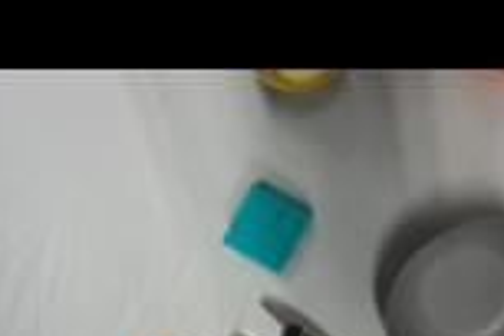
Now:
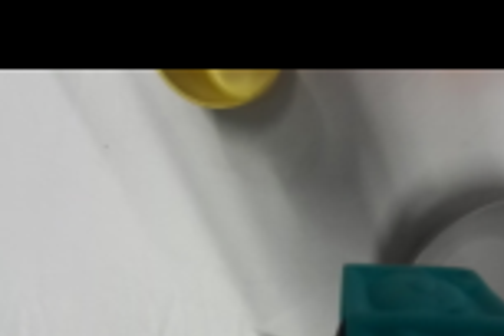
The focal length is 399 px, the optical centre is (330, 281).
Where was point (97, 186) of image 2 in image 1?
[150, 132]
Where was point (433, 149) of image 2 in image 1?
[449, 164]
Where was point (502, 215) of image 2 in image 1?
[495, 231]
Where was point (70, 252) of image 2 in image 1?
[112, 185]
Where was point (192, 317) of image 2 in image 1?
[209, 266]
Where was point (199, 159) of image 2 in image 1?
[247, 128]
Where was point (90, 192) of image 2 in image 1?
[143, 136]
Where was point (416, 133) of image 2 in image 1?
[438, 146]
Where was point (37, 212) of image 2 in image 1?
[90, 144]
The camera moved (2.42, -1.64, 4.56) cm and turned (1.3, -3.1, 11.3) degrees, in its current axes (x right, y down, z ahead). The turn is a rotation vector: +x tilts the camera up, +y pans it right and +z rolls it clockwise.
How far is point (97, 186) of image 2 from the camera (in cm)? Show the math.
Same point in image 1: (150, 132)
Lens distortion: small
Without the rotation = (150, 132) rotated by (-1.3, 3.1, -11.3) degrees = (153, 180)
Shift in x = 153 - 97 = 56 px
Pixels from centre = 153 - 330 = -177 px
Depth = (focal length · move right - pixels from centre · move ahead) / shift = (399 · 2.42 - (-177) · 4.56) / 56 = (965.58 - (-807.12)) / 56 = 1772.7 / 56 = 31.7 cm
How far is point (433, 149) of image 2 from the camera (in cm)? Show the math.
Same point in image 1: (449, 164)
Lens distortion: small
Without the rotation = (449, 164) rotated by (-1.3, 3.1, -11.3) degrees = (447, 149)
Shift in x = 447 - 433 = 14 px
Pixels from centre = 447 - 330 = 117 px
Depth = (focal length · move right - pixels from centre · move ahead) / shift = (399 · 2.42 - 117 · 4.56) / 14 = (965.58 - 533.52) / 14 = 432.06 / 14 = 30.9 cm
